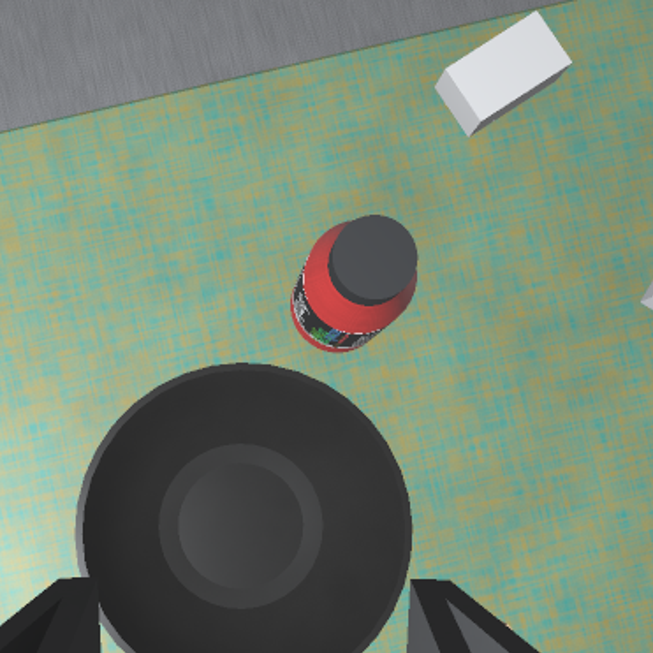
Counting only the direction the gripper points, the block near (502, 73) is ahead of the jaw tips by three hundred thirty millimetres.
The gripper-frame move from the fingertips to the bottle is thirty-five millimetres to the right, seventeen millimetres up and two hundred twenty millimetres forward.
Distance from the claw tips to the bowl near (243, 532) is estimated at two hundred ninety-one millimetres.
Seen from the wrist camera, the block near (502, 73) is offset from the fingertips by one hundred eight millimetres to the right.
